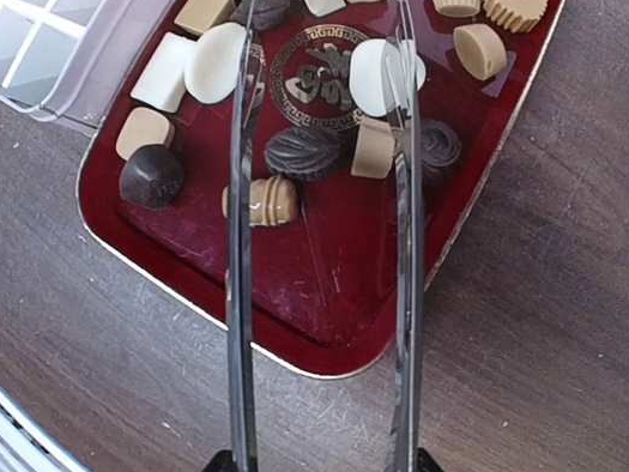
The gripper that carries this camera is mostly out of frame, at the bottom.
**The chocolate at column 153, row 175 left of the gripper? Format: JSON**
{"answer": true}

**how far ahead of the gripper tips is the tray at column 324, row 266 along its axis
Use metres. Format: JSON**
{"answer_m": 0.099}

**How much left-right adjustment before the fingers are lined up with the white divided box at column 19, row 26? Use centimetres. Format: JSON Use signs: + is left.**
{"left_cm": 16.8}

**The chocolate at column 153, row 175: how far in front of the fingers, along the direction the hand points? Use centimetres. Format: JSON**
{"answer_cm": 9.6}

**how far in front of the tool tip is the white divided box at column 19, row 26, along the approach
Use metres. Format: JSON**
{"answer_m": 0.136}

